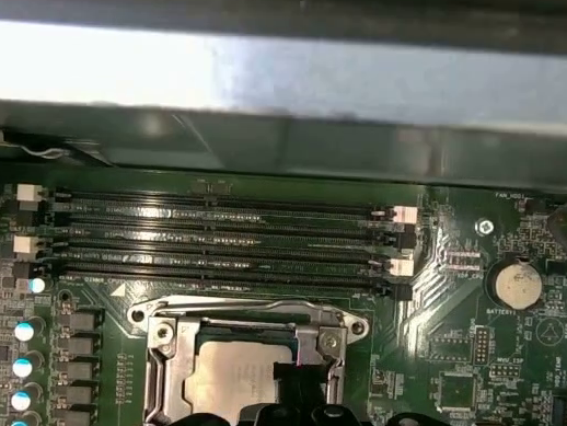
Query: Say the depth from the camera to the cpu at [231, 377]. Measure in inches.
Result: 7.0in
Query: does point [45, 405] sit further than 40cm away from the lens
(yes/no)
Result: no
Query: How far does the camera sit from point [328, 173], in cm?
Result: 18.1cm
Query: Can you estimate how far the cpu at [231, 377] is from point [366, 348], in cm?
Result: 5.9cm
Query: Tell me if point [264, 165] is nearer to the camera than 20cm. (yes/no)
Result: yes
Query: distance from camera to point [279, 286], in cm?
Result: 18.5cm
